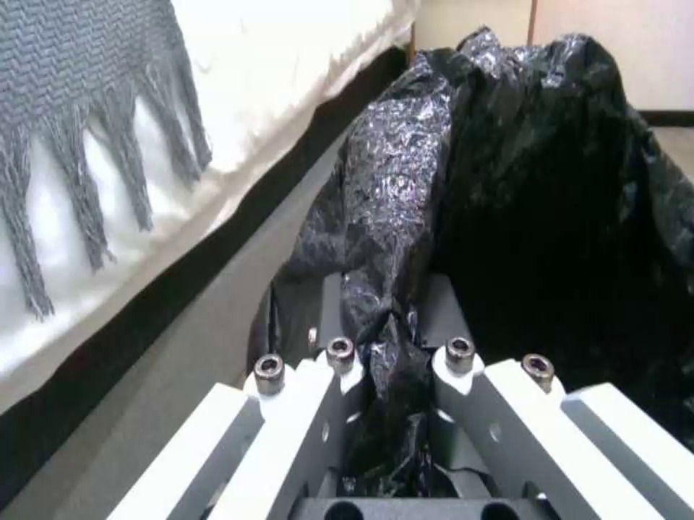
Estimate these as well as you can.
**Which sits further from the lens, the spot at column 69, row 30 or the spot at column 415, row 105?**
the spot at column 69, row 30

**Which one is closer to the lens, the spot at column 326, row 227 or the spot at column 27, row 224, in this image?**
the spot at column 326, row 227

**camera to the spot at column 34, row 144 distance pls
Roughly is fine.**
267 millimetres

**please estimate depth for the spot at column 136, row 187
Roughly is fine.**
333 millimetres

**Are the camera and the spot at column 43, row 144 separated by more than 660 millimetres? Reply YES or NO.**
NO

